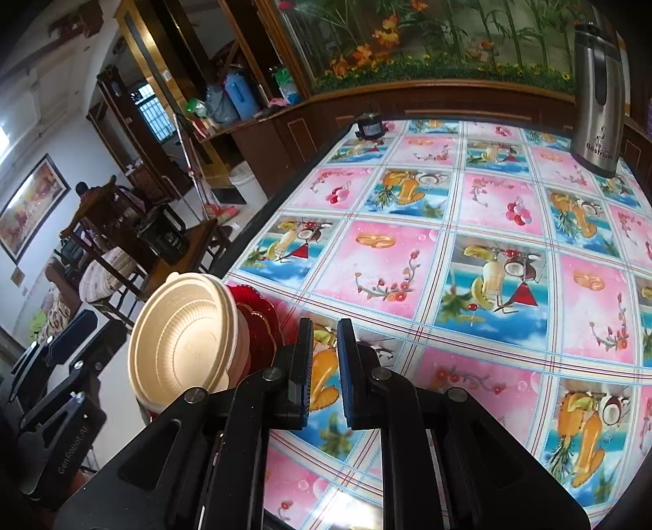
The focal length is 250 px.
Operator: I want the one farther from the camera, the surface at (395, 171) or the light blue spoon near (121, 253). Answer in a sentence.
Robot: I don't see the light blue spoon anywhere in the frame.
Operator: I want the depth gap: how far behind the bowl near (183, 347) is the surface at (430, 81)? Tell me briefly.
Robot: Around 0.612 metres, I think.
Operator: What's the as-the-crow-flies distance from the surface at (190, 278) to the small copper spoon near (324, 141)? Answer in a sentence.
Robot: I don't see any small copper spoon in this image.
